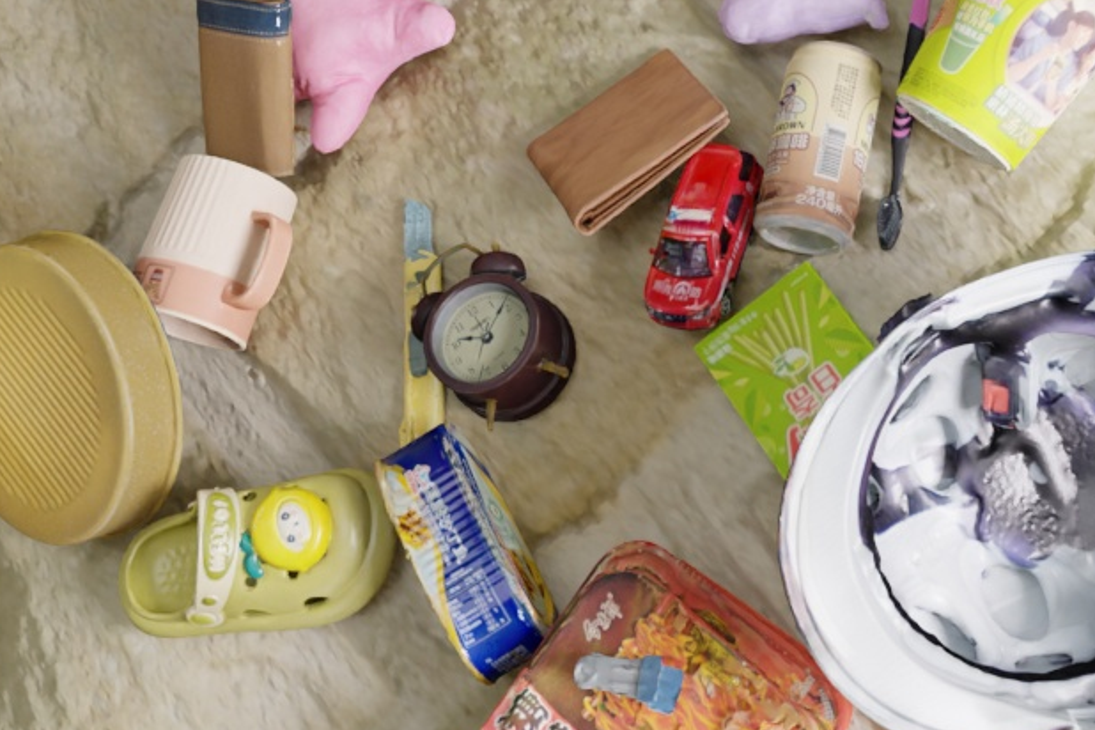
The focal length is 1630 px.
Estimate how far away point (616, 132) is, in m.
0.990
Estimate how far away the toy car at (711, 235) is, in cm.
96.0
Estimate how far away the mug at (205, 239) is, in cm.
103.4
